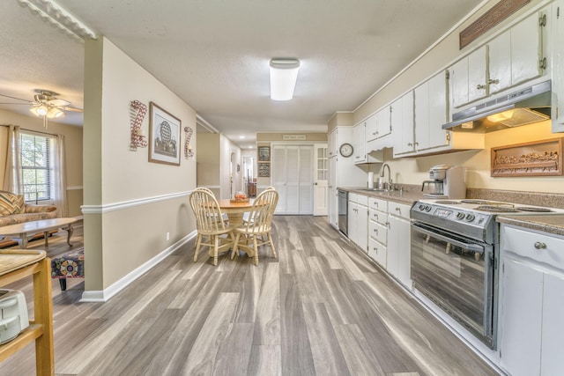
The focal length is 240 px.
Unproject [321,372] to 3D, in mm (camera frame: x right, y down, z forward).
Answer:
(224, 1055, 1363)

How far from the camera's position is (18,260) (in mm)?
1038

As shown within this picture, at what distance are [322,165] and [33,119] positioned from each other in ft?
22.0

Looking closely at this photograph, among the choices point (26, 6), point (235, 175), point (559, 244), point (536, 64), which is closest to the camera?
point (559, 244)

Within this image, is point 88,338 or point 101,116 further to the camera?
point 101,116

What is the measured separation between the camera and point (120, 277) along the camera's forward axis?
2.43 meters

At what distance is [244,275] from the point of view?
9.02 ft

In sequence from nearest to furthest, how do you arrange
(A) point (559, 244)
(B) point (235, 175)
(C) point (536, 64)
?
(A) point (559, 244)
(C) point (536, 64)
(B) point (235, 175)

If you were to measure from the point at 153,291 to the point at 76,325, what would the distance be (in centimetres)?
62

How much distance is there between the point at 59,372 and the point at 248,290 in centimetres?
138

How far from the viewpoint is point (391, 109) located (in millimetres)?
3229

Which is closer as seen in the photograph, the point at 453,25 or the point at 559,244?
the point at 559,244

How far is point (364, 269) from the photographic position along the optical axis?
2.88m

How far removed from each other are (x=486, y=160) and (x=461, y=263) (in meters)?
1.10

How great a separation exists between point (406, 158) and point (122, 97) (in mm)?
3470

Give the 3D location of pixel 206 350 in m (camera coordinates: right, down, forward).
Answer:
(-0.49, 1.06, 1.56)

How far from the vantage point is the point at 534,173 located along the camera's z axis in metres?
1.69

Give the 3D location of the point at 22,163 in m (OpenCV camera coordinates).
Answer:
(-5.23, -0.50, 4.82)

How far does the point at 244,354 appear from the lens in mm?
1517

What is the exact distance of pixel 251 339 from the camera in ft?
5.42

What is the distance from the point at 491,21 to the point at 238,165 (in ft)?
31.7

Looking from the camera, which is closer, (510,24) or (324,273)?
(510,24)

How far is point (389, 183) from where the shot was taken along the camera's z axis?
3.77 metres
